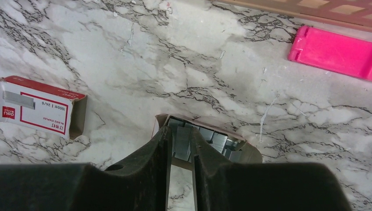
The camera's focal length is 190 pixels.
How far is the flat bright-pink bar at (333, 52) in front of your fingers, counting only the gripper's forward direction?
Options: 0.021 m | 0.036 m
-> 0.036 m
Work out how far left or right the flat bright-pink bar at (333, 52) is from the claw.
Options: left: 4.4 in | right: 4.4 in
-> right: 4.4 in
